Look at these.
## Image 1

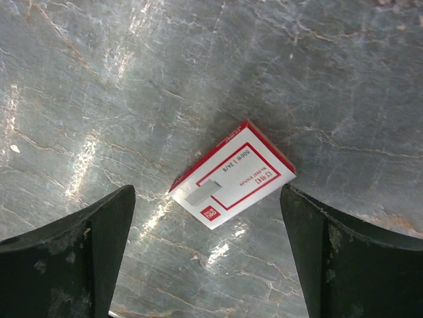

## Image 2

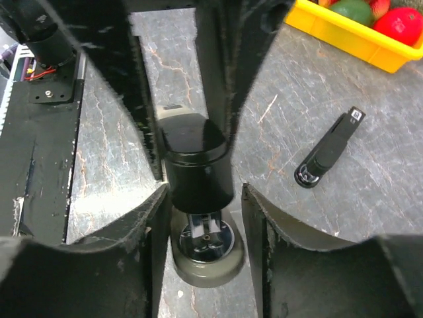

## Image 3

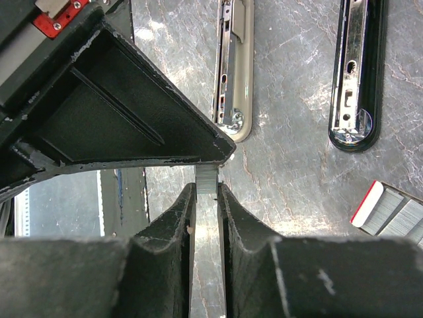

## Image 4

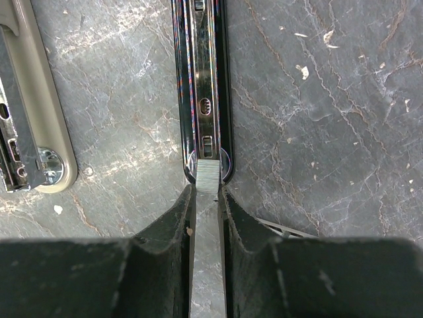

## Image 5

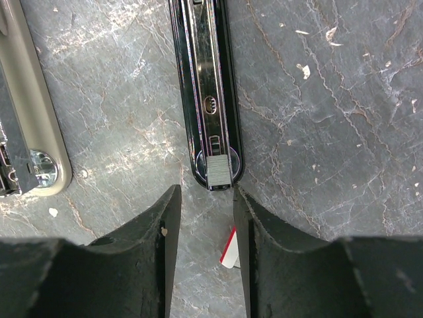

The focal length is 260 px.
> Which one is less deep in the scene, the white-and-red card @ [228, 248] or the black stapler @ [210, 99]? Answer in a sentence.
Comparing the white-and-red card @ [228, 248] with the black stapler @ [210, 99], the nearer to the camera is the black stapler.
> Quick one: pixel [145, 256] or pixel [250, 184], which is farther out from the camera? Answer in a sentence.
Of pixel [250, 184] and pixel [145, 256], the one with the larger depth is pixel [250, 184].
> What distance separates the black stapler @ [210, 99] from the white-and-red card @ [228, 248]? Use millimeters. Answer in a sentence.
A string stretched from the black stapler @ [210, 99] to the white-and-red card @ [228, 248] would measure 109 millimetres.
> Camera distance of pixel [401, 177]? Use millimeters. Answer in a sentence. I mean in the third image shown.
The range from the camera to pixel [401, 177] is 189 millimetres.
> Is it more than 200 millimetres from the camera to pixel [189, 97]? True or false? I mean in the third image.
True.
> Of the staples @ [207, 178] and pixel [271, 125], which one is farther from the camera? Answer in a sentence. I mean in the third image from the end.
For pixel [271, 125] versus the staples @ [207, 178], the deeper object is pixel [271, 125].
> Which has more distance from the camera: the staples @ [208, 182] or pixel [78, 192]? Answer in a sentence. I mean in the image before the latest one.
Comparing the staples @ [208, 182] and pixel [78, 192], the more distant object is pixel [78, 192].
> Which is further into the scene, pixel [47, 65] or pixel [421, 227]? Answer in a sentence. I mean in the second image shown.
Of pixel [47, 65] and pixel [421, 227], the more distant from the viewpoint is pixel [47, 65].
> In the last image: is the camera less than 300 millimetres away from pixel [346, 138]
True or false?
True.
